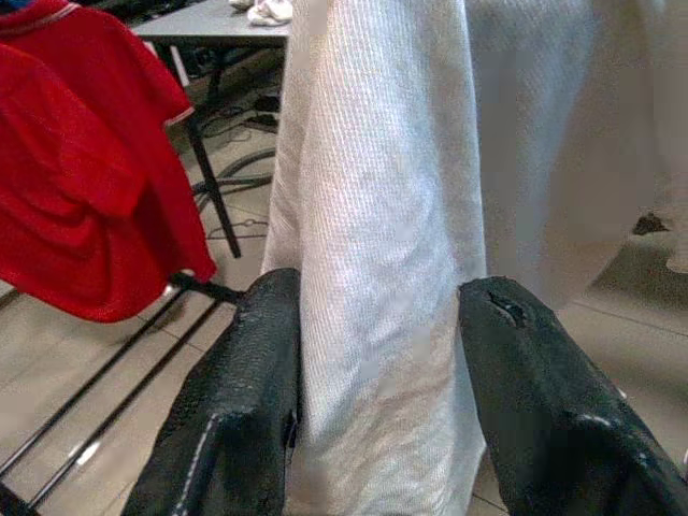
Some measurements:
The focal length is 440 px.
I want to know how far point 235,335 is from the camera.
0.070m
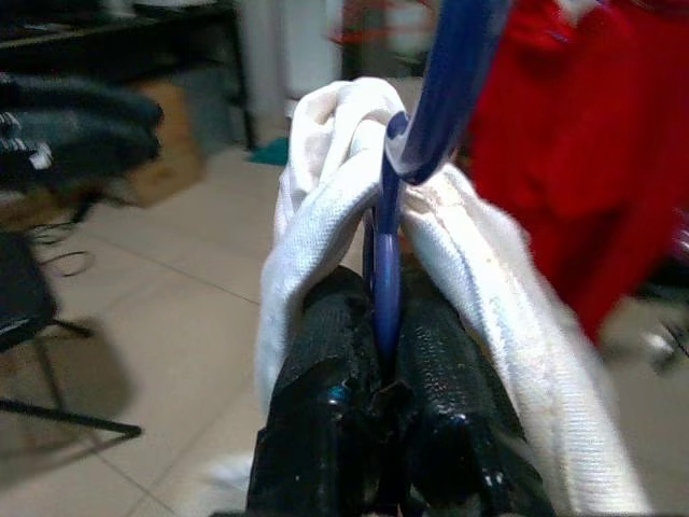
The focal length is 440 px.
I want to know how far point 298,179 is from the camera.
0.128m
